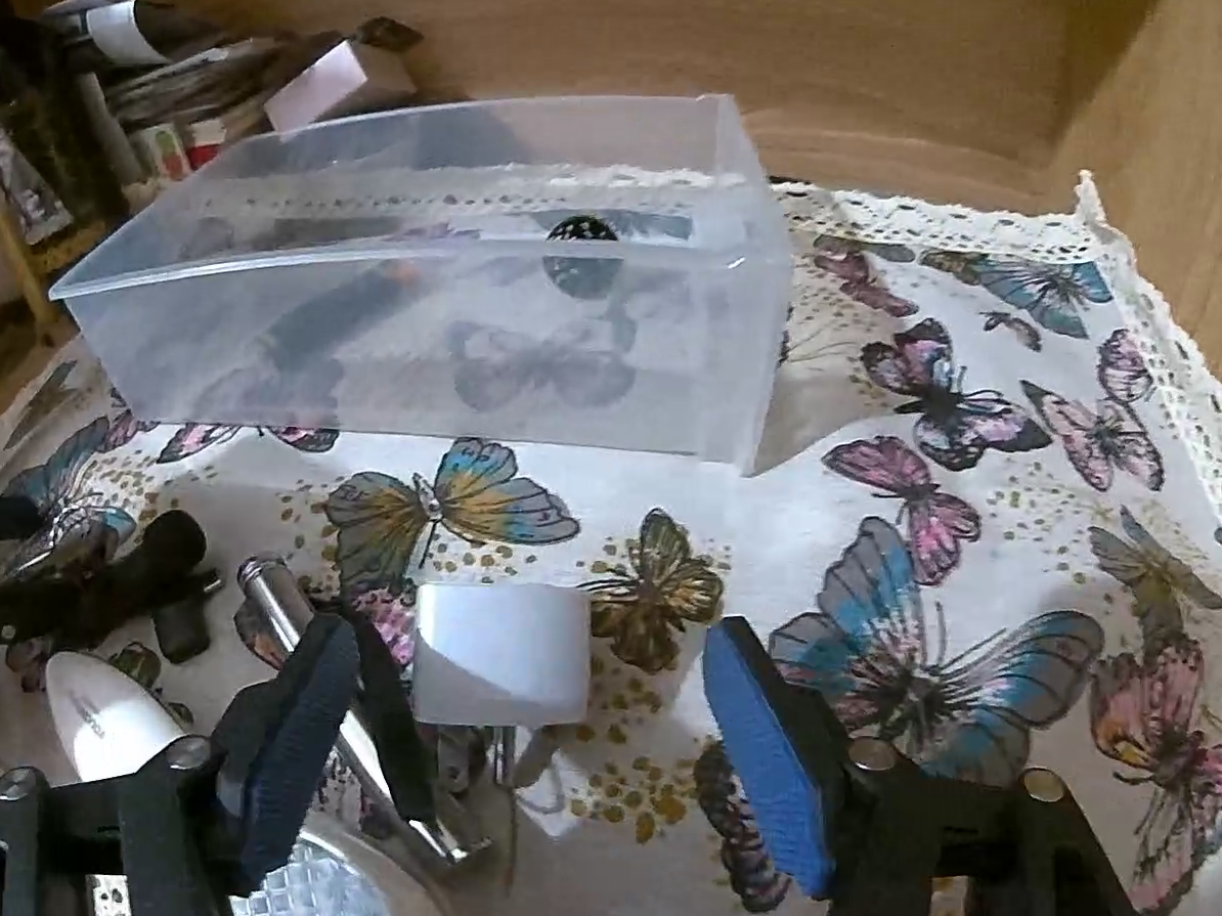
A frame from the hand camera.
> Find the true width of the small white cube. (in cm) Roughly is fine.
about 4 cm
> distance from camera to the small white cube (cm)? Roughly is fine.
about 12 cm
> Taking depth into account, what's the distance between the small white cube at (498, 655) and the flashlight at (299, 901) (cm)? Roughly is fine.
about 6 cm
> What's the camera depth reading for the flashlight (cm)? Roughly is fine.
about 9 cm
